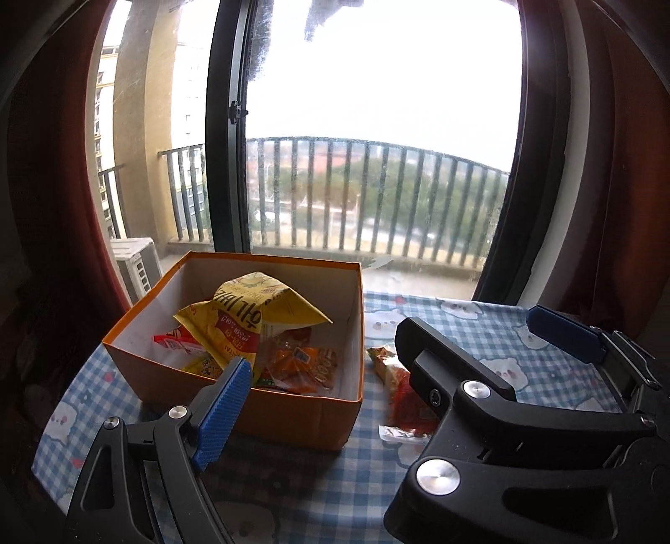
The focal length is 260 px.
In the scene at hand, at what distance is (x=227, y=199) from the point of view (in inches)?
22.30

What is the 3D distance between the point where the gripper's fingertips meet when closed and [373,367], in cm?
24.6

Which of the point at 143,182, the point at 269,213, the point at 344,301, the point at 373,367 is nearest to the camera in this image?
the point at 373,367

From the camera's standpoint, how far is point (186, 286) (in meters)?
0.374

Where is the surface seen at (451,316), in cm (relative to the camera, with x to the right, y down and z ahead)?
(22.0, 4.9, 46.9)

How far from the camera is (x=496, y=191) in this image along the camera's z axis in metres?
0.559

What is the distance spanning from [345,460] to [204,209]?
239.5 cm

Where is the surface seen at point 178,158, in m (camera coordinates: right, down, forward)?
(-1.445, -1.201, 1.766)

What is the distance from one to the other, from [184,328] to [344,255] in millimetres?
508

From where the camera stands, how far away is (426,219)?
0.636 m

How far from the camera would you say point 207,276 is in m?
0.405

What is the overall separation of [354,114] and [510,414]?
0.637 m

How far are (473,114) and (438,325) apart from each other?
1.700ft

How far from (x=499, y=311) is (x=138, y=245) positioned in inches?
70.20

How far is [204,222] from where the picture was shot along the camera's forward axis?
2138mm

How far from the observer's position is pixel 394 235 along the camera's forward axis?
0.672m

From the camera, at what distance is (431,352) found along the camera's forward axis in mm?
80

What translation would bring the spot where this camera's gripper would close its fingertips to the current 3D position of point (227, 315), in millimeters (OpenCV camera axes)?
(-116, -10, 123)

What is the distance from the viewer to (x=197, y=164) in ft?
5.939

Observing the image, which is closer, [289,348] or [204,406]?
[204,406]

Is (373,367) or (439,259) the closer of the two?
(373,367)

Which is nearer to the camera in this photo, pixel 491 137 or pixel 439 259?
pixel 491 137

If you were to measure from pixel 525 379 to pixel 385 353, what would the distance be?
0.260 meters

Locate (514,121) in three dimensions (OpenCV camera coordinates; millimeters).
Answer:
(454, -441, 437)

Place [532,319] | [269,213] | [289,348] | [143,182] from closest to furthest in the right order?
[532,319]
[289,348]
[269,213]
[143,182]

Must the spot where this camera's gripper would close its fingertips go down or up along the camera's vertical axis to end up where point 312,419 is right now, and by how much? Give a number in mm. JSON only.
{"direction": "down", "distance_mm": 77}

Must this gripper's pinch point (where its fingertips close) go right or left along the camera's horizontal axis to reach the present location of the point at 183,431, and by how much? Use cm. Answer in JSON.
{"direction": "left", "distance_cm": 5.0}
